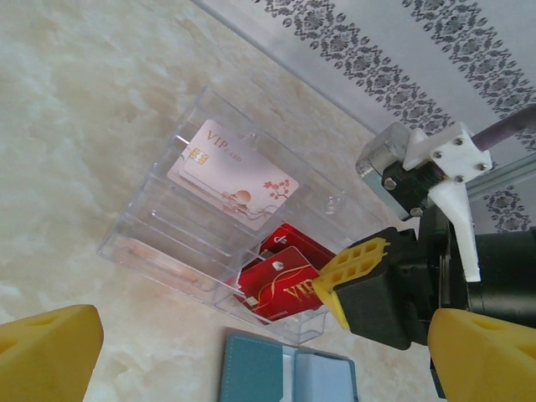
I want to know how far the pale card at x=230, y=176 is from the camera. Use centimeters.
about 24.6 cm
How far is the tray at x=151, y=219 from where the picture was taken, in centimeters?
about 26.9 cm
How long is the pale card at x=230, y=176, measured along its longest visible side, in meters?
about 0.085 m
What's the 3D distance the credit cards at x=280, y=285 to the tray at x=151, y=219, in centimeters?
about 11.8 cm
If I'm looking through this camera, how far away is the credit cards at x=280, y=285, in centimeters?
about 24.2 cm
